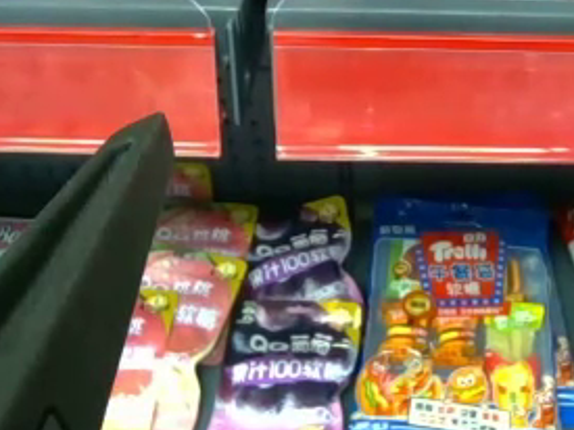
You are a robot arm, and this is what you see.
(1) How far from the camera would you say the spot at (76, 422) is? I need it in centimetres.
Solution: It's about 9 cm away.
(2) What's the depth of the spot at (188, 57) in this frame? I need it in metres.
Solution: I'd estimate 0.22 m.
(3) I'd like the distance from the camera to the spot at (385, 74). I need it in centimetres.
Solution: Somewhere near 21 cm.
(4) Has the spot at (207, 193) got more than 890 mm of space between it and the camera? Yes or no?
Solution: no
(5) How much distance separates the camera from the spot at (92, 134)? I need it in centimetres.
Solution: About 24 cm.
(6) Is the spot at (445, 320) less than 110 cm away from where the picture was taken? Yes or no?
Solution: yes
